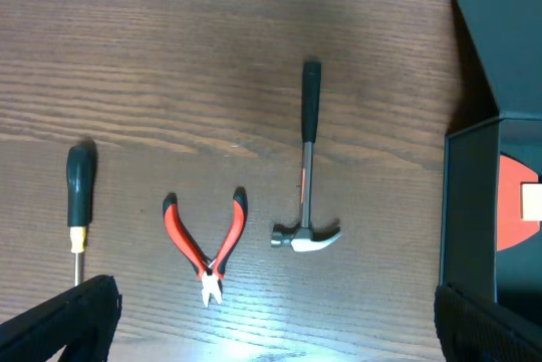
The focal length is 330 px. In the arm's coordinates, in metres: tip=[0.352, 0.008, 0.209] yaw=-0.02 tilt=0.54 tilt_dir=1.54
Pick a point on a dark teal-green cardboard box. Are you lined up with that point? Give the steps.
Dark teal-green cardboard box: at (533, 36)
Where the gripper would land: (275, 236)
Error right in the picture: about 0.229 m
Error up in the picture: about 0.180 m
Picture right, in the arm's axes = (cos(yaw), sin(yaw)) = (cos(-0.02), sin(-0.02)) = (1.000, -0.020)
Picture up, in the arm's axes = (-sin(yaw), cos(yaw)) = (0.020, 1.000)
Move = error right * picture right + error up * picture up = 0.229 * (1.000, -0.020) + 0.180 * (0.020, 1.000) = (0.233, 0.175) m
Target = tip + move = (0.352, 0.008) + (0.233, 0.175) = (0.585, 0.183) m
Distance to move = sqrt(0.233^2 + 0.175^2) = 0.291 m
Lined up (within 0.02 m)? 0.291 >= 0.02, so no
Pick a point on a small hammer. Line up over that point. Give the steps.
Small hammer: at (306, 240)
Where the gripper would land: (275, 236)
Error right in the picture: about 0.029 m
Error up in the picture: about -0.003 m
Picture right, in the arm's axes = (cos(yaw), sin(yaw)) = (cos(-0.02), sin(-0.02)) = (1.000, -0.020)
Picture up, in the arm's axes = (-sin(yaw), cos(yaw)) = (0.020, 1.000)
Move = error right * picture right + error up * picture up = 0.029 * (1.000, -0.020) + (-0.003) * (0.020, 1.000) = (0.029, -0.004) m
Target = tip + move = (0.352, 0.008) + (0.029, -0.004) = (0.381, 0.004) m
Distance to move = sqrt(0.029^2 + (-0.004)^2) = 0.029 m
Lined up to begin with (within 0.02 m)? 0.029 >= 0.02, so no
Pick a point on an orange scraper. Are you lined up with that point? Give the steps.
Orange scraper: at (533, 201)
Where the gripper would land: (275, 236)
Error right in the picture: about 0.234 m
Error up in the picture: about 0.034 m
Picture right, in the arm's axes = (cos(yaw), sin(yaw)) = (cos(-0.02), sin(-0.02)) = (1.000, -0.020)
Picture up, in the arm's axes = (-sin(yaw), cos(yaw)) = (0.020, 1.000)
Move = error right * picture right + error up * picture up = 0.234 * (1.000, -0.020) + 0.034 * (0.020, 1.000) = (0.235, 0.029) m
Target = tip + move = (0.352, 0.008) + (0.235, 0.029) = (0.587, 0.037) m
Distance to move = sqrt(0.235^2 + 0.029^2) = 0.237 m
Lined up (within 0.02 m)? 0.237 >= 0.02, so no
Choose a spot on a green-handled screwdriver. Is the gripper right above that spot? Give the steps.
Green-handled screwdriver: at (80, 161)
Where the gripper would land: (275, 236)
Error right in the picture: about -0.181 m
Error up in the picture: about 0.068 m
Picture right, in the arm's axes = (cos(yaw), sin(yaw)) = (cos(-0.02), sin(-0.02)) = (1.000, -0.020)
Picture up, in the arm's axes = (-sin(yaw), cos(yaw)) = (0.020, 1.000)
Move = error right * picture right + error up * picture up = -0.181 * (1.000, -0.020) + 0.068 * (0.020, 1.000) = (-0.180, 0.072) m
Target = tip + move = (0.352, 0.008) + (-0.180, 0.072) = (0.172, 0.080) m
Distance to move = sqrt((-0.180)^2 + 0.072^2) = 0.194 m
Lined up (within 0.02 m)? 0.194 >= 0.02, so no
